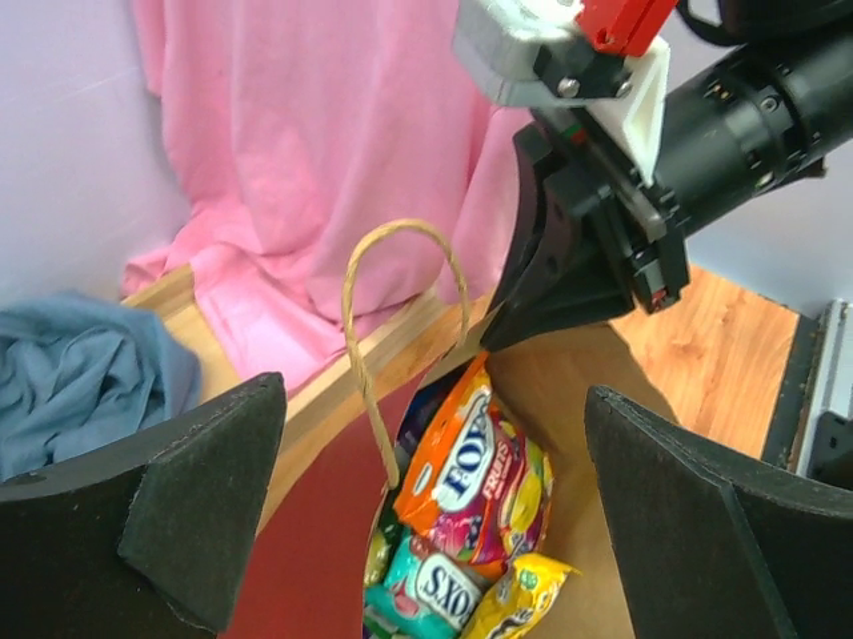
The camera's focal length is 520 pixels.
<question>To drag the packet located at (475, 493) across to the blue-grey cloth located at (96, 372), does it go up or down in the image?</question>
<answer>Up</answer>
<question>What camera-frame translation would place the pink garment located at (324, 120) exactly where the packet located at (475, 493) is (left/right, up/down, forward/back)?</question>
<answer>Right 5.0 in / down 12.0 in / back 3.8 in</answer>
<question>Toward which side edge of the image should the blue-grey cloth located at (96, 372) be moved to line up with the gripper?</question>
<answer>Right</answer>
